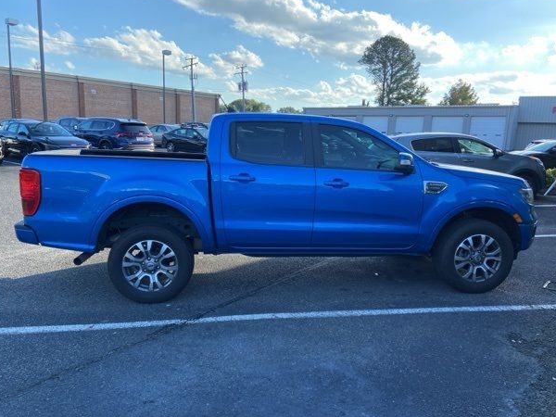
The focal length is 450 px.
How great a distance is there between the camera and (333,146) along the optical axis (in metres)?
4.66

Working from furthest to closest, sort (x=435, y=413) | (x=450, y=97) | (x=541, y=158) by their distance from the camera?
1. (x=450, y=97)
2. (x=541, y=158)
3. (x=435, y=413)

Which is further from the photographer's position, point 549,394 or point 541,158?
point 541,158

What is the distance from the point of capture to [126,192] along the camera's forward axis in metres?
4.30

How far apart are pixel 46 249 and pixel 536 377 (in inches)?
236

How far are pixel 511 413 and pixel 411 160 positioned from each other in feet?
8.15

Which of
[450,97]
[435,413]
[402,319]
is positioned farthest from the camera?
[450,97]

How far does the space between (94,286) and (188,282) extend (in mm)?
1105

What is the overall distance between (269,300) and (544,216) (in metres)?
7.30

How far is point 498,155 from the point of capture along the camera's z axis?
10.2m

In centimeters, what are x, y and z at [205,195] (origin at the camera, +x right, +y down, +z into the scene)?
(-71, -12, 441)

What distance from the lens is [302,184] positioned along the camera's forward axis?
4507 mm

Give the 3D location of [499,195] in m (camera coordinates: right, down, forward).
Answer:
(2.37, -0.13, 4.83)

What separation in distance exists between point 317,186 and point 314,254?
2.46ft

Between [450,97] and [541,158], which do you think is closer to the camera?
[541,158]

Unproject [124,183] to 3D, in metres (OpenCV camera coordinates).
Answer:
(-1.46, -0.24, 4.30)

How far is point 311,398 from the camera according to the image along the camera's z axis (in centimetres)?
297

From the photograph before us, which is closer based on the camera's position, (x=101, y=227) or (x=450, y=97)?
(x=101, y=227)

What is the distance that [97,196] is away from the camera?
4.31 metres

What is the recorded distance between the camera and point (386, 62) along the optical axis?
73911 millimetres

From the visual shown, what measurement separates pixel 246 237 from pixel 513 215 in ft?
9.48

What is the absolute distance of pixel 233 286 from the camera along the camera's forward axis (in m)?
5.04

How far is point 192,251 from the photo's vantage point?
457 centimetres
